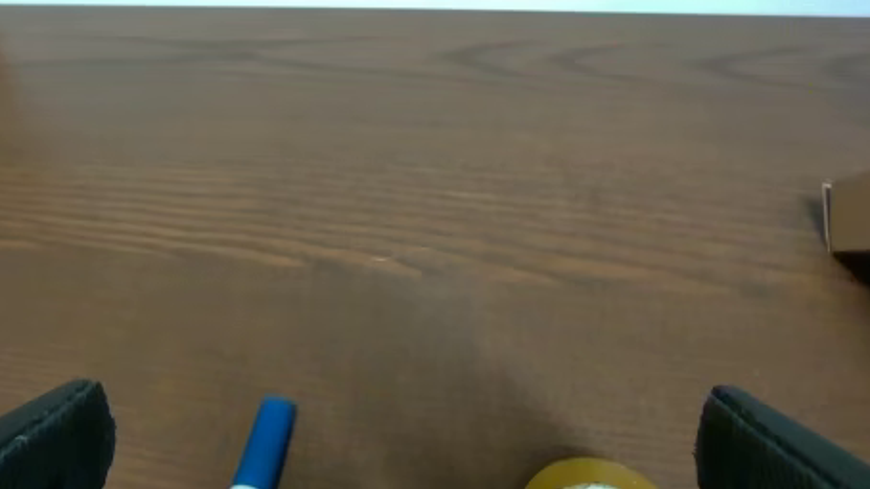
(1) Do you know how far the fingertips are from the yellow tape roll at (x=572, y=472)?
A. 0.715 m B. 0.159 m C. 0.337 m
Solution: B. 0.159 m
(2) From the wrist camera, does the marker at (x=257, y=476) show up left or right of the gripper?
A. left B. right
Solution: A. left
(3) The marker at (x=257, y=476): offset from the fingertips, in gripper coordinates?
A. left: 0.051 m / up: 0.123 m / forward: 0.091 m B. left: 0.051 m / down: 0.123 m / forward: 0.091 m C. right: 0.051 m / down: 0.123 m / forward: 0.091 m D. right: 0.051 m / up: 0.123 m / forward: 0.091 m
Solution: B. left: 0.051 m / down: 0.123 m / forward: 0.091 m
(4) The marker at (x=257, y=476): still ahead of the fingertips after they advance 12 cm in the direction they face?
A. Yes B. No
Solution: B. No
